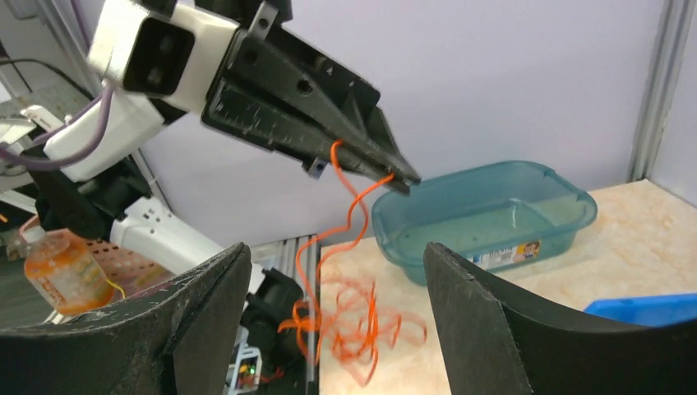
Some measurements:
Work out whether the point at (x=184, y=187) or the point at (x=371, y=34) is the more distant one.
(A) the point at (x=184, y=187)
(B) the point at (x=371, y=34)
(A) the point at (x=184, y=187)
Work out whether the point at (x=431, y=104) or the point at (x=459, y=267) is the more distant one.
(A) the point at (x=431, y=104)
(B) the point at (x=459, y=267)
(A) the point at (x=431, y=104)
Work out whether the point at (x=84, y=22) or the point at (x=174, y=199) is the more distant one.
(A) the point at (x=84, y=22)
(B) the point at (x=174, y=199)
(B) the point at (x=174, y=199)
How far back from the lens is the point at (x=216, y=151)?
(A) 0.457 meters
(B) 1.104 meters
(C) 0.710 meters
(C) 0.710 meters
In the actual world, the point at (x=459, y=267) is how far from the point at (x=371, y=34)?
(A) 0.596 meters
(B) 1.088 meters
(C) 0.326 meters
(A) 0.596 meters
